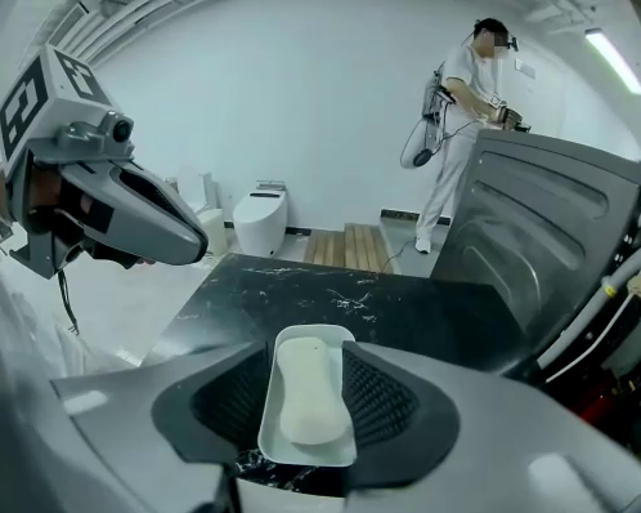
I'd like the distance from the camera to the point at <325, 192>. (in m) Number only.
1.89
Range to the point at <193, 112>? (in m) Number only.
1.47
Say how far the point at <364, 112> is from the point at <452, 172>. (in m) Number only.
0.89
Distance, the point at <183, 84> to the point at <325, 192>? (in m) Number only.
1.91
